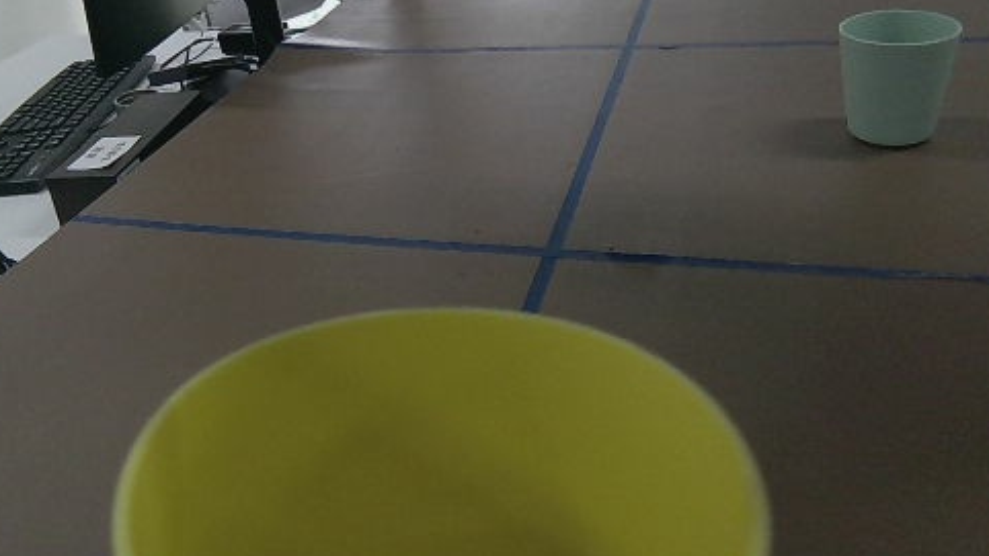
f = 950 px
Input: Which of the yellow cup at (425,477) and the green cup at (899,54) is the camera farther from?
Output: the green cup
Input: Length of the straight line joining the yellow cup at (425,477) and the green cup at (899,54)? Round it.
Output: 26 inches
